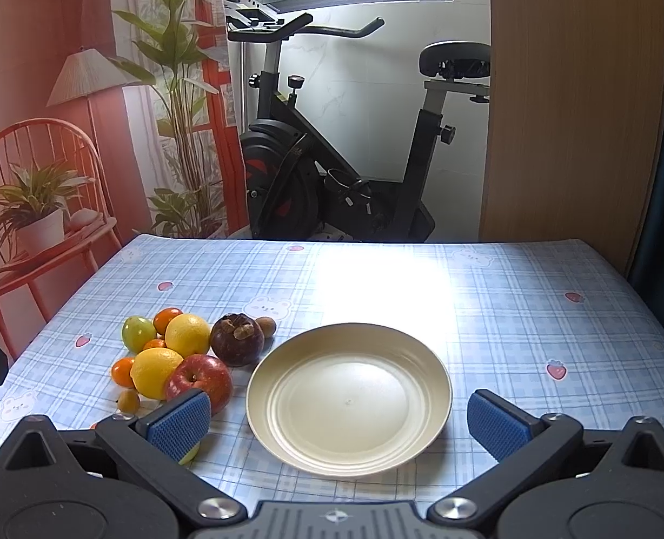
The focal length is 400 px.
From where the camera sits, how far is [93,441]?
74 millimetres

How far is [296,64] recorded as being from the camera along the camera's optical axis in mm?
1463

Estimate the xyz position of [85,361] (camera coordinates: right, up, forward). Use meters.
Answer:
(-0.331, -0.118, 0.457)

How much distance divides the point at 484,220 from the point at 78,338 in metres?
0.739

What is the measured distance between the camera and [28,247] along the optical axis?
0.799 metres

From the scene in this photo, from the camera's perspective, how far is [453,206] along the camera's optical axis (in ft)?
4.583

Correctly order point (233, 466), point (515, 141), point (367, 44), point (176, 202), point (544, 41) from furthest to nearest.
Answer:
1. point (367, 44)
2. point (176, 202)
3. point (515, 141)
4. point (544, 41)
5. point (233, 466)

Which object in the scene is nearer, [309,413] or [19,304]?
[309,413]

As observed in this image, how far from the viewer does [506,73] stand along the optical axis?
58.5 cm

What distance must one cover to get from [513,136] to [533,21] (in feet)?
0.703

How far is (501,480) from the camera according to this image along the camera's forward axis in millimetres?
60

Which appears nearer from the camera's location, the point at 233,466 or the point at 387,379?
the point at 233,466

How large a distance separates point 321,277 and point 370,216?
708 mm

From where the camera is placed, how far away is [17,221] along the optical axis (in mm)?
756

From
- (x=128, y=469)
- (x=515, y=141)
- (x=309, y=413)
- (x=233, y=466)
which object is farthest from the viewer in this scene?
(x=515, y=141)

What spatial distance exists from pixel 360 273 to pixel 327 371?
20.9cm

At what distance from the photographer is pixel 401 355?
0.418 metres

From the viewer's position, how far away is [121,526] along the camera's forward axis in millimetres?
45

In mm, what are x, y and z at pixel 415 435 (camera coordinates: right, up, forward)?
(74, -146, 330)

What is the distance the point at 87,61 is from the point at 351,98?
3.101ft

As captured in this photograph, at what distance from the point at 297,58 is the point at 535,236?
1.198m

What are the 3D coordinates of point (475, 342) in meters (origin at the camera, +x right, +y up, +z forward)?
(0.169, -0.084, 0.450)

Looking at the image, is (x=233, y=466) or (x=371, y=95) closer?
(x=233, y=466)
